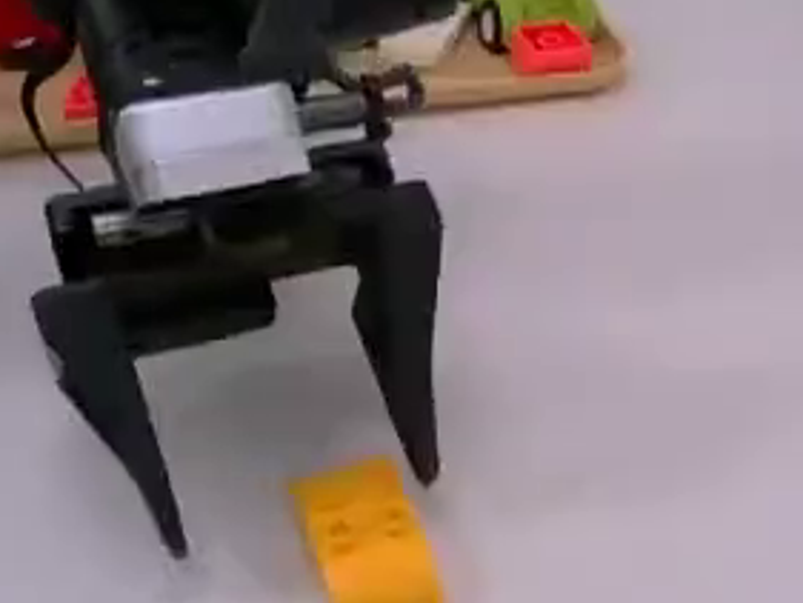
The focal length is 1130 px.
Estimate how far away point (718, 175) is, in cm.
53.4
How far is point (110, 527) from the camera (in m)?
0.351
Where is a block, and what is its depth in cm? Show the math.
Pixel: (364, 538)
Opposite edges: (319, 568), (422, 534)
Size in the image = √((422 - 319)² + (568 - 534)²) = 108 px
True size ≈ 3.1 cm
Distance from the camera = focal length × true size / size in the image = 1130 × 3.1 / 108 = 32.4 cm
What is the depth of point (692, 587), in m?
0.345
